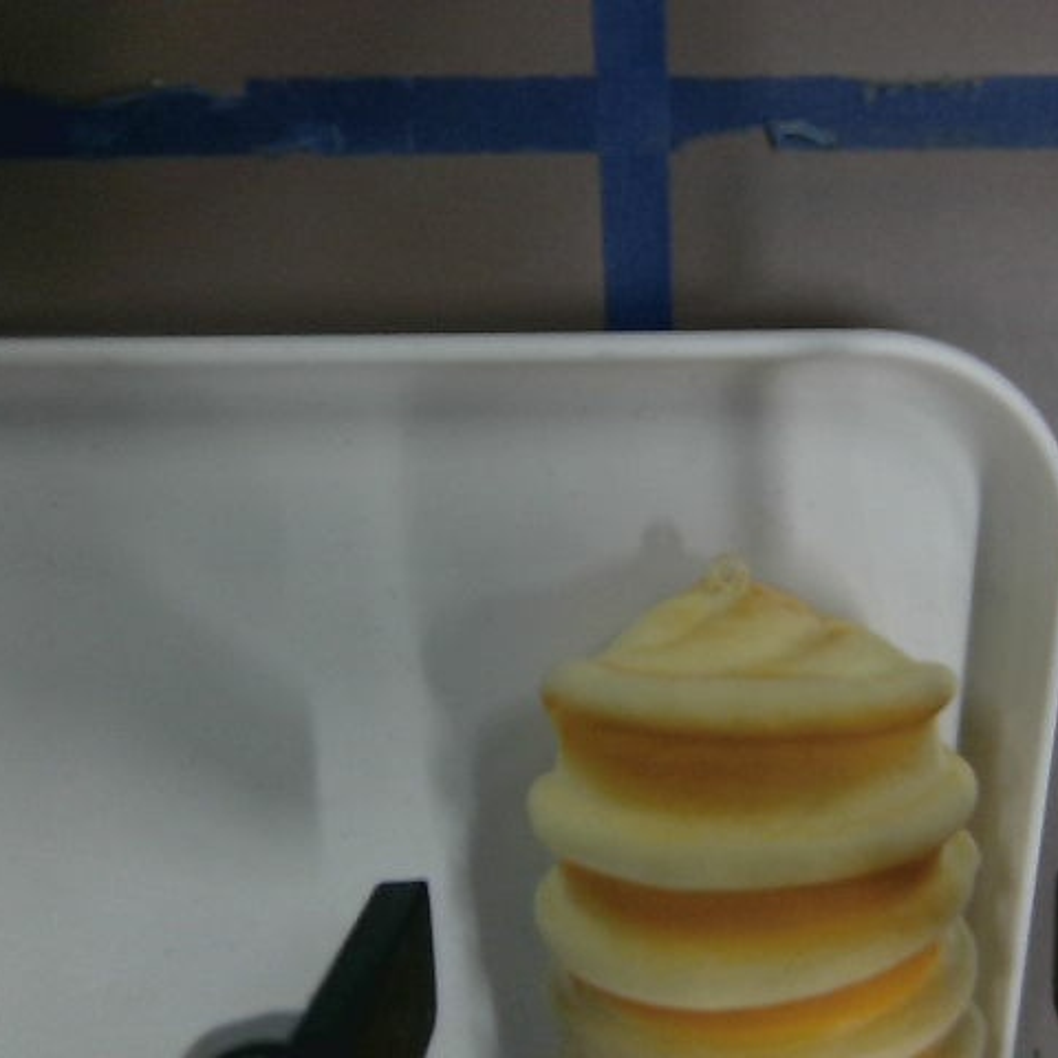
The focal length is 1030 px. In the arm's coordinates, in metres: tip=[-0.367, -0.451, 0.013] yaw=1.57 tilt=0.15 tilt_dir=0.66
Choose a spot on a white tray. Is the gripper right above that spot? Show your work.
White tray: at (272, 578)
Spot straight below the gripper: (736, 898)
Gap right in the image ~ -0.068 m
Gap up in the image ~ 0.052 m
Image right, in the arm's axes = (cos(yaw), sin(yaw)) = (cos(1.57), sin(1.57)) = (0.001, 1.000)
Image up, in the arm's axes = (-sin(yaw), cos(yaw)) = (-1.000, 0.001)
Move = gap right * image right + gap up * image up = -0.068 * (0.001, 1.000) + 0.052 * (-1.000, 0.001) = (-0.052, -0.068) m
Goal = tip + move = (-0.367, -0.451) + (-0.052, -0.068) = (-0.419, -0.519) m
Distance to move = sqrt((-0.052)**2 + (-0.068)**2) = 0.086 m
Lined up (within 0.02 m)? 0.086 >= 0.02, so no
